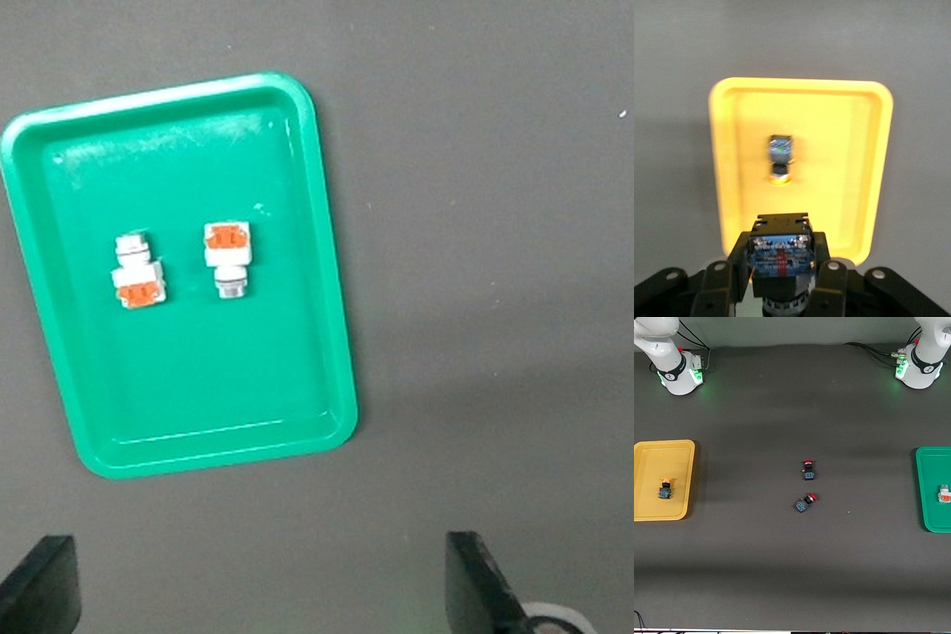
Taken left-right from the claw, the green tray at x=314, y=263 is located 1.9 centimetres right.
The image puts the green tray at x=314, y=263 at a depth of 54.7 centimetres.
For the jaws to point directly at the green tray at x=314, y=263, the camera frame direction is up.
